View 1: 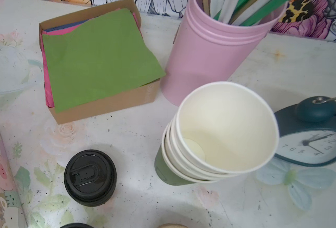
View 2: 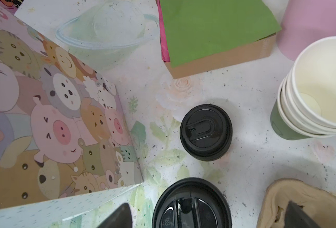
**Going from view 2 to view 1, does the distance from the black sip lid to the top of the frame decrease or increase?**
Increase.

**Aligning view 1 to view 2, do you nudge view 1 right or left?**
Right.

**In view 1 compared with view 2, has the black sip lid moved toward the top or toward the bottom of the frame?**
Toward the bottom.

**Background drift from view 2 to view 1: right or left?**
Left.

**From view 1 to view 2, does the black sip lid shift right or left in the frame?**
Right.

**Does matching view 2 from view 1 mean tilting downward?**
Yes.

